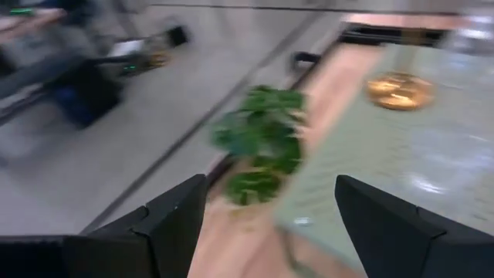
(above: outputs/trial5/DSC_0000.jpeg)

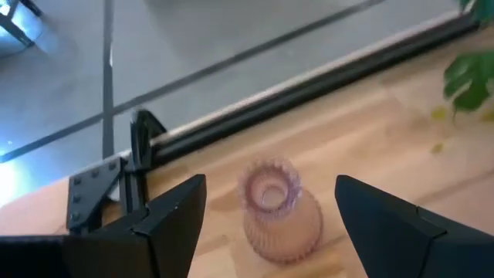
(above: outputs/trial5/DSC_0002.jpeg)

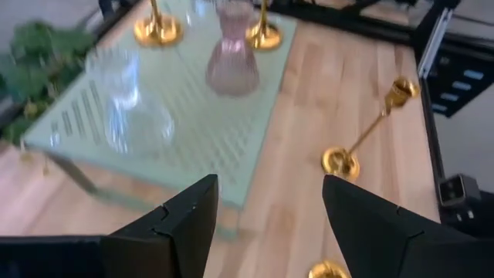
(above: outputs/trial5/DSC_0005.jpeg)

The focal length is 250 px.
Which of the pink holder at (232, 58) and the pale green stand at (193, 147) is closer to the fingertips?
the pale green stand
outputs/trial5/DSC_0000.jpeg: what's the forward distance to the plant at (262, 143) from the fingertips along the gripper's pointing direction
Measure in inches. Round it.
approx. 10 inches
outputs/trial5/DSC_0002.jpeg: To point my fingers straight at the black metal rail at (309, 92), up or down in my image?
up
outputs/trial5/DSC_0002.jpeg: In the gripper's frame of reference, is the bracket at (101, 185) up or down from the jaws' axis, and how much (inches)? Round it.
down by 2 inches
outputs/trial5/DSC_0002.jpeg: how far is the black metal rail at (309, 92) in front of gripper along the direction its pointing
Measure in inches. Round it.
approx. 6 inches
